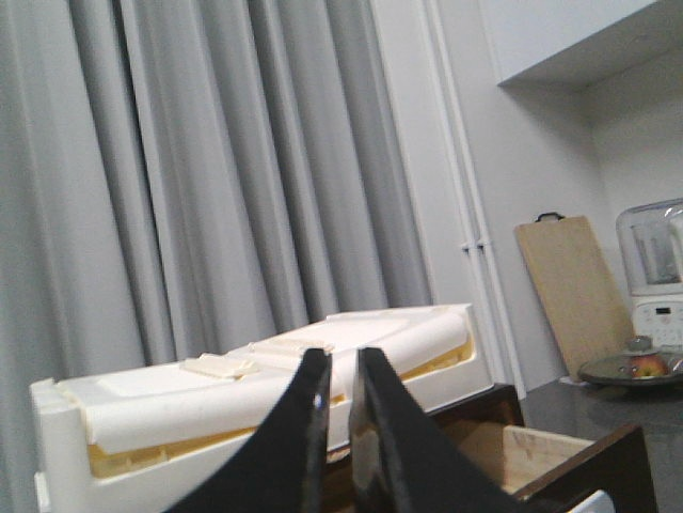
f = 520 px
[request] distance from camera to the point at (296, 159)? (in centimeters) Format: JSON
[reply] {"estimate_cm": 101.0}
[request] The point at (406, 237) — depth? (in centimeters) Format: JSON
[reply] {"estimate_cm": 114.4}
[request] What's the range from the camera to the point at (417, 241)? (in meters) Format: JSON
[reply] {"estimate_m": 1.158}
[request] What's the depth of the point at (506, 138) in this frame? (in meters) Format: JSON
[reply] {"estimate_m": 1.317}
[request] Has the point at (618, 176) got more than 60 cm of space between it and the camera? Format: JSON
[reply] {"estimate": true}
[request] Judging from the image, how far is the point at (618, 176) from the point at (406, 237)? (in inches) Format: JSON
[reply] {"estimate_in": 28.4}
